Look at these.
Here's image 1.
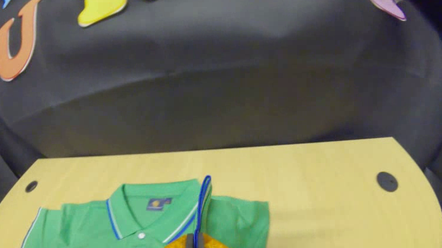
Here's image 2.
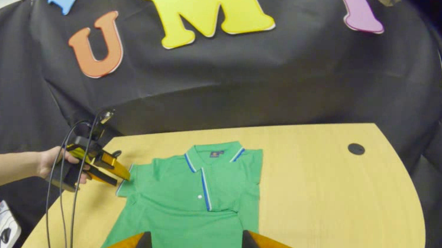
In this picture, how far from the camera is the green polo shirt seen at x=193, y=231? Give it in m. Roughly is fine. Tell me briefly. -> 0.31 meters or so.
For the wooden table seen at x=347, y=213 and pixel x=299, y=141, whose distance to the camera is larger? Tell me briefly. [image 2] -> Pixel x=299, y=141 sits farther back.
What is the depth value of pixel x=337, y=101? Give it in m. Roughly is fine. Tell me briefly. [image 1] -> It's 0.33 meters away.
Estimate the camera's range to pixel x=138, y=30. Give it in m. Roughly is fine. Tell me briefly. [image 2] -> Depth: 0.54 meters.
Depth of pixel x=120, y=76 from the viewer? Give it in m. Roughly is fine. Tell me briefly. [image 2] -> Roughly 0.64 meters.
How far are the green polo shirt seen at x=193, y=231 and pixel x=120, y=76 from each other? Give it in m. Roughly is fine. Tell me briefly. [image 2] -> I'd say 0.65 meters.
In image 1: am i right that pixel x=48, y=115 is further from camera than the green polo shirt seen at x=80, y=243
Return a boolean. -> True
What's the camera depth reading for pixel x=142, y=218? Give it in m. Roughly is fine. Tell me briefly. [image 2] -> It's about 0.34 meters away.
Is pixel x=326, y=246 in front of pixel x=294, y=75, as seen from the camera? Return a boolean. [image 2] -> True
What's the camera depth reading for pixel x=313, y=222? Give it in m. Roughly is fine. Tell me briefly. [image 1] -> I'd say 0.21 meters.
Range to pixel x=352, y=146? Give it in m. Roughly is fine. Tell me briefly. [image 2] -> Roughly 0.46 meters from the viewpoint.
